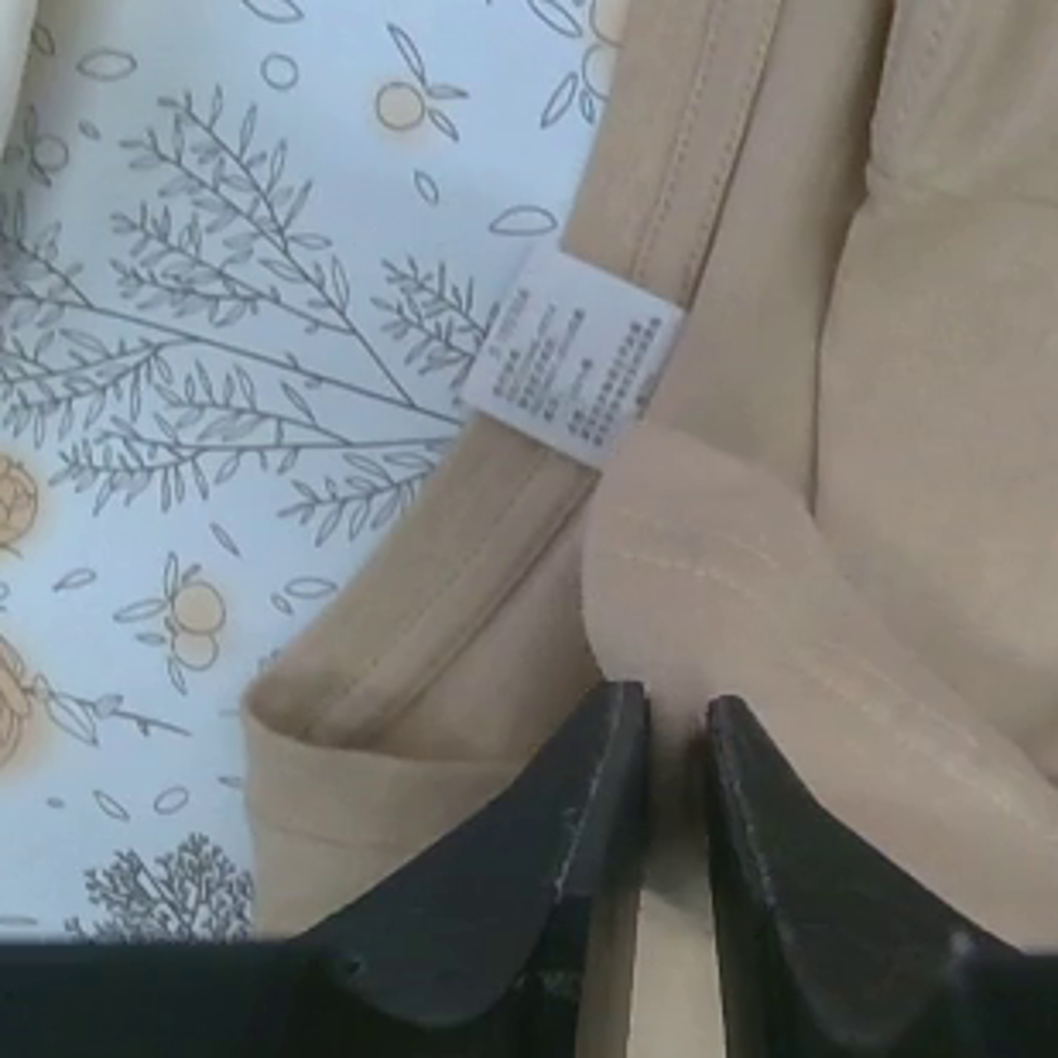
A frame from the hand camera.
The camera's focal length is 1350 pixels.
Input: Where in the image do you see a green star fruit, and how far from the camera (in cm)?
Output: I can't answer that: there isn't a green star fruit in the photo.
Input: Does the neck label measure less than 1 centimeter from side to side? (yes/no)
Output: no
